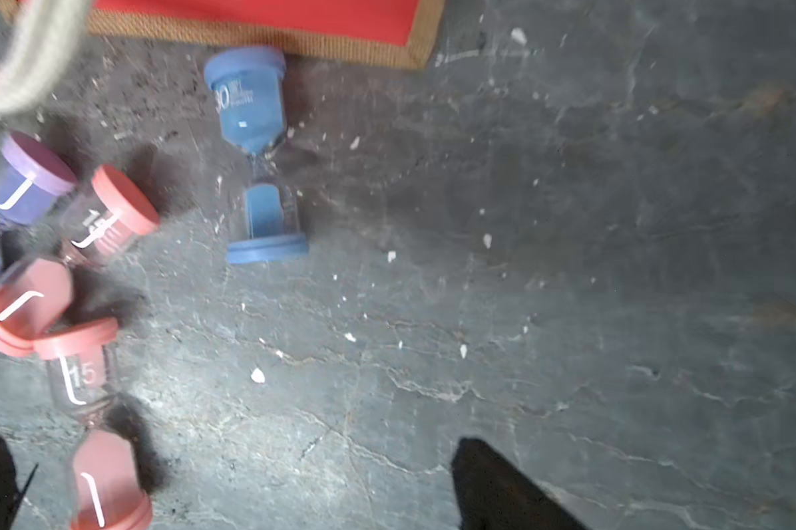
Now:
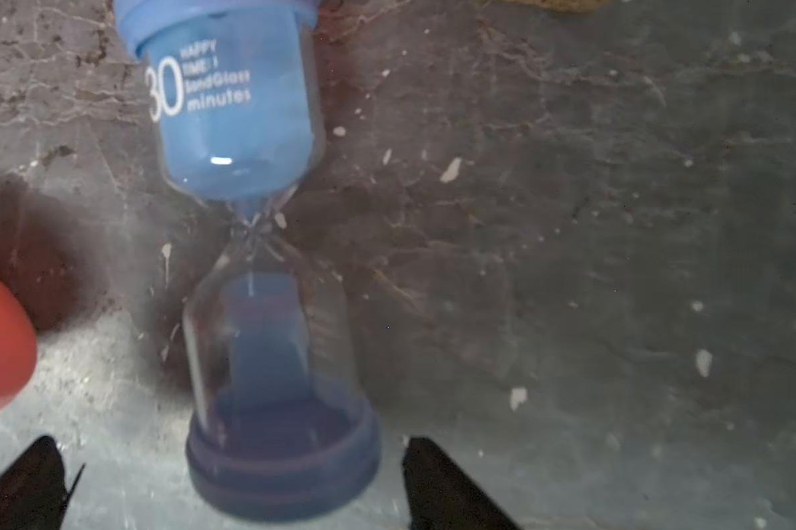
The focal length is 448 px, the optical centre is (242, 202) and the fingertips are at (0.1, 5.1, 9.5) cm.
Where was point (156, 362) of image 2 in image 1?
[212, 233]
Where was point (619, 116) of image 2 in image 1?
[436, 118]
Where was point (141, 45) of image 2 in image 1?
[213, 83]
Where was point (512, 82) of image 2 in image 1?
[383, 102]
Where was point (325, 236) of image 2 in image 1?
[294, 173]
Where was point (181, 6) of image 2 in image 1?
[228, 68]
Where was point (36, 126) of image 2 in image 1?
[163, 122]
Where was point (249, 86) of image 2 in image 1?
[254, 96]
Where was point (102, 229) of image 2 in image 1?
[190, 169]
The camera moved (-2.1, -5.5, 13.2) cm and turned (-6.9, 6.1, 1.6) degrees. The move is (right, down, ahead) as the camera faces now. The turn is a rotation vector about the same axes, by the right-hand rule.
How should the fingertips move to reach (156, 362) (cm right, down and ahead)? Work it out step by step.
Match in image 1: (212, 233)
Lens distortion: small
Without the rotation = (212, 233) rotated by (6.9, -6.1, -1.6) degrees = (164, 180)
Shift in y = 180 − 362 = -182 px
Pixels from centre = 180 − 202 = -22 px
Depth = (focal length × move down − pixels from centre × move ahead) / shift = (448 × (-5.5) − (-22) × 13.2) / (-182) = (-2464 − (-290.4)) / (-182) = -2173.6 / (-182) = 11.9 cm
Right of the camera ≈ -2.3 cm
Down from the camera ≈ 4.0 cm
Offset = (right, down, depth) − fingertips = (-2.3, 4.0, 11.9) − (0.1, 5.1, 9.5) = (-2.4, -1.1, 2.4) cm
Would the fingertips close on that exact spot? no
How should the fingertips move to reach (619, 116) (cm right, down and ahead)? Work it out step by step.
Match in image 1: (436, 118)
Lens distortion: small
Without the rotation = (436, 118) rotated by (6.9, -6.1, -1.6) degrees = (383, 60)
Shift in x = 383 − 619 = -236 px
Pixels from centre = 383 − 242 = 141 px
Depth = (focal length × move right − pixels from centre × move ahead) / shift = (448 × (-2.1) − 141 × 13.2) / (-236) = (-940.8 − 1861.2) / (-236) = -2802 / (-236) = 11.9 cm
Right of the camera ≈ 10.1 cm
Down from the camera ≈ -2.1 cm
Offset = (right, down, depth) − fingertips = (10.1, -2.1, 11.9) − (0.1, 5.1, 9.5) = (10.0, -7.2, 2.4) cm
Would the fingertips close on that exact spot? no
